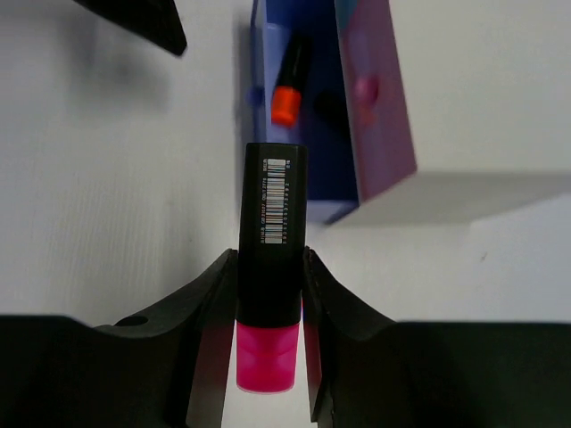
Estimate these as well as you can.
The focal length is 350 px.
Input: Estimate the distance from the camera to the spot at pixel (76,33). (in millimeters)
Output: 334 mm
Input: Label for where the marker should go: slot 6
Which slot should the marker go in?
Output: The marker should go in slot 6.
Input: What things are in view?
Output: In view are a black and pink marker-like object, an open box with a black and orange object inside, a dark object at the top left, and the gripper's dark fingers on a pale surface.
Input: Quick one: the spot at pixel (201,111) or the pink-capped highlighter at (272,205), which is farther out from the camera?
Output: the spot at pixel (201,111)
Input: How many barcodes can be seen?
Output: One barcode can be seen.
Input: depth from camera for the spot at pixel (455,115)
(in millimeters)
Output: 201 mm
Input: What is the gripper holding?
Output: The gripper is holding a black, marker-like object with a pink end and a barcode.
